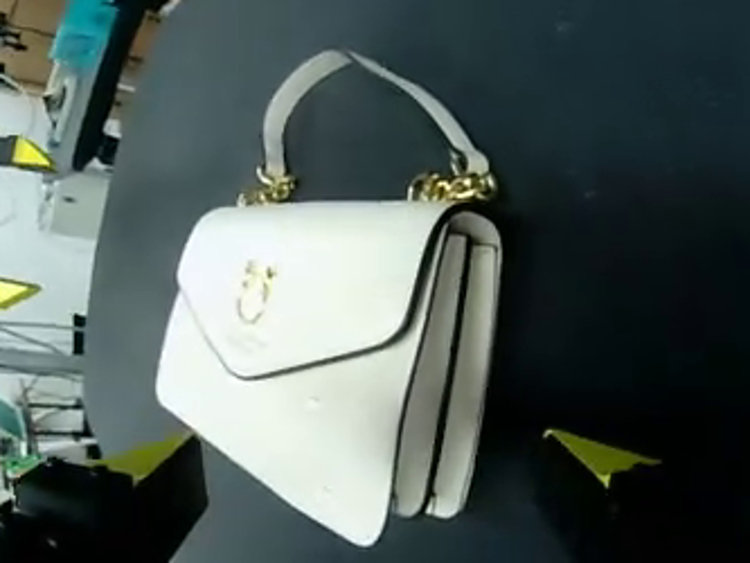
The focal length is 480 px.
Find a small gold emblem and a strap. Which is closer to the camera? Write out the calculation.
Small gold emblem: pixel (257, 287), depth ≈ 22.2 cm
Strap: pixel (311, 73), depth ≈ 30.9 cm
Comparison: 22.2 < 30.9
Closer to the camera: small gold emblem
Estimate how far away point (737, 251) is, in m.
0.129
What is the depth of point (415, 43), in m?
0.254
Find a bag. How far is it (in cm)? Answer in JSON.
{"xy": [332, 323], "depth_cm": 18.1}
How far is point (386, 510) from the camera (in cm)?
14.8
